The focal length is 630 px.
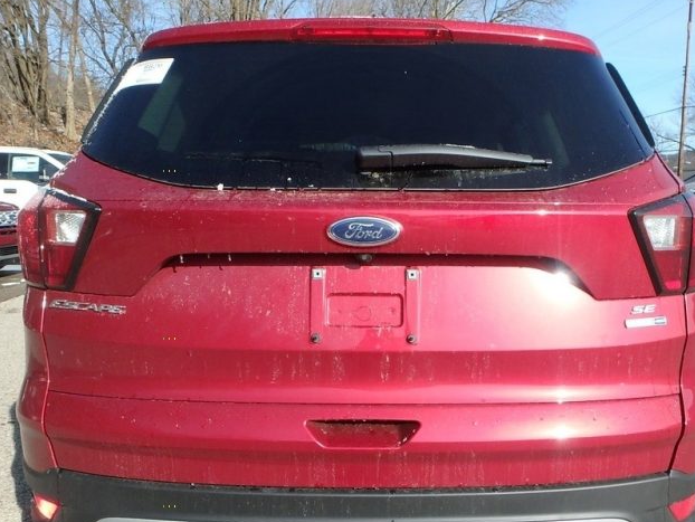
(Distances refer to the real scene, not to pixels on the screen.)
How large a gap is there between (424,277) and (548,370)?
1.34 feet

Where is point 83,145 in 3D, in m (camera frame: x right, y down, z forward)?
(-0.80, -0.35, 1.97)

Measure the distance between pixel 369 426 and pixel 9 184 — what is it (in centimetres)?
1323

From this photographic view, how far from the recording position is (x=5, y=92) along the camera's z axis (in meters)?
27.2

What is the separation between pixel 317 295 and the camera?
166 cm

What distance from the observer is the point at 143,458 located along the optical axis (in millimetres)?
1692

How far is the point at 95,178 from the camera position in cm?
180

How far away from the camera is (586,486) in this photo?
5.30 feet

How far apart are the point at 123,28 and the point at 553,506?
31.1 metres

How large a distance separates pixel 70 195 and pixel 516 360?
1.29 meters

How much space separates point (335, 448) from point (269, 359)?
0.29 metres

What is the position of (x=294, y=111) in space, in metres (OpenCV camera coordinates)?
(-0.15, -0.43, 1.85)

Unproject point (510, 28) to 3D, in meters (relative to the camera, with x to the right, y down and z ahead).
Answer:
(0.50, -0.72, 1.95)

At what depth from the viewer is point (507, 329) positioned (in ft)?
5.33

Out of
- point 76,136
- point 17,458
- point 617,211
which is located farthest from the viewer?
point 76,136

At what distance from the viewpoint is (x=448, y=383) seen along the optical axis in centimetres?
164

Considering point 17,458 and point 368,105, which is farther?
point 17,458

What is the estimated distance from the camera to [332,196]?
5.43 ft

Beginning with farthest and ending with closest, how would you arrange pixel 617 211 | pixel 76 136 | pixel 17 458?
pixel 76 136 → pixel 17 458 → pixel 617 211

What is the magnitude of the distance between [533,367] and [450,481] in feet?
1.22

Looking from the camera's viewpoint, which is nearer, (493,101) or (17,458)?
(493,101)

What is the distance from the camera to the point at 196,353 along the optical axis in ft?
5.53

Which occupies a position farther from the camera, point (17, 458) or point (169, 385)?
point (17, 458)
